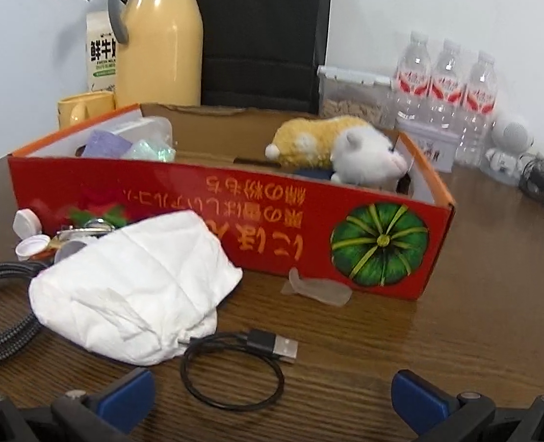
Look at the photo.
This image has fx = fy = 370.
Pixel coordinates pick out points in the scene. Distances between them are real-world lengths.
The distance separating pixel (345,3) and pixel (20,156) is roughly sixty centimetres.
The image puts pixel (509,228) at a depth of thirty-eight centimetres.
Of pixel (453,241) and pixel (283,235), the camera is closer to pixel (283,235).
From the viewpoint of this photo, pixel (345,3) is fifty-nine centimetres away.
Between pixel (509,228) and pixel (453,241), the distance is thirteen centimetres.
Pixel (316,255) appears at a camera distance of twenty-two centimetres.
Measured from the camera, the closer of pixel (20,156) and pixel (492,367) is pixel (492,367).
